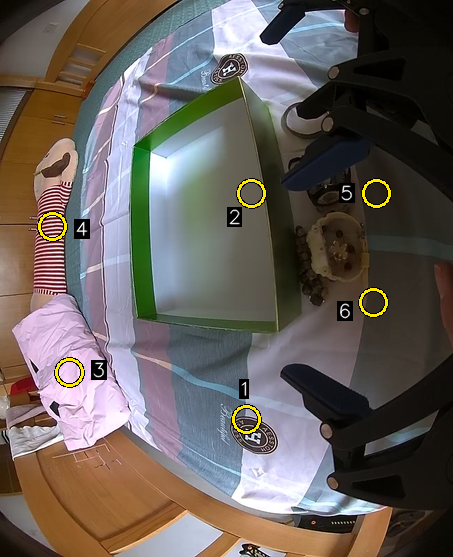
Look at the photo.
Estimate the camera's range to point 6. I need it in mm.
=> 170mm
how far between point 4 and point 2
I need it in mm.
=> 942mm
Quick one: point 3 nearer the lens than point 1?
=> no
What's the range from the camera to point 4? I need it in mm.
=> 723mm
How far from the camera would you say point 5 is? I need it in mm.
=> 159mm
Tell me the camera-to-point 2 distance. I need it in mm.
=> 242mm
